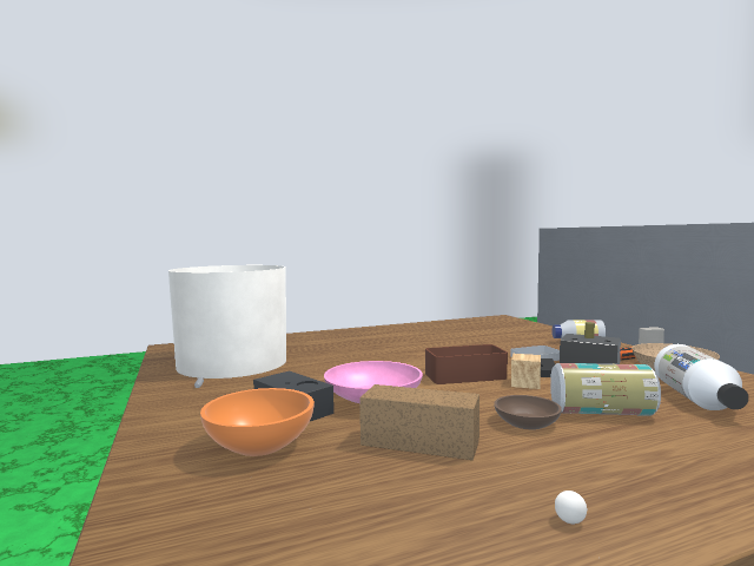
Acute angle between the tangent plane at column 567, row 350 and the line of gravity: 0°
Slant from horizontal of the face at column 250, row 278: 89°
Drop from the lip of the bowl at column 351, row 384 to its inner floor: 30 mm
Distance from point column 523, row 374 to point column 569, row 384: 138 mm
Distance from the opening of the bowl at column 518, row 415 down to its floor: 20 mm
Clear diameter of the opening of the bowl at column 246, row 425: 117 mm
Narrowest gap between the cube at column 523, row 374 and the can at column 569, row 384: 63 mm
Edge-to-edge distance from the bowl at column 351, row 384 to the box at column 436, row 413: 38 mm
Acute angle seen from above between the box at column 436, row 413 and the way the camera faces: 71°
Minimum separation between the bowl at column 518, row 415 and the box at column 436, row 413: 51 mm
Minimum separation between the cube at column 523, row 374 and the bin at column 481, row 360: 9 mm
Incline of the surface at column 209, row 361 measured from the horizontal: 89°
